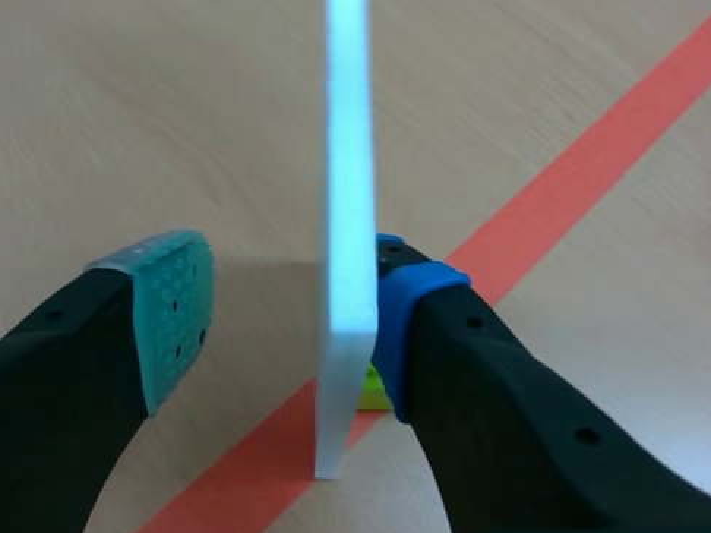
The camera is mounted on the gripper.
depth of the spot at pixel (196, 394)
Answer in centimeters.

Its depth is about 15 cm.

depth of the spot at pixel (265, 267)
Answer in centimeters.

Its depth is about 17 cm.

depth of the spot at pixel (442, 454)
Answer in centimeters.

Its depth is about 9 cm.

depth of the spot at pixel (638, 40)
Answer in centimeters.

Its depth is about 23 cm.

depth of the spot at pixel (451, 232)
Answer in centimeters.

Its depth is about 18 cm.

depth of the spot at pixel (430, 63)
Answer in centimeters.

Its depth is about 21 cm.

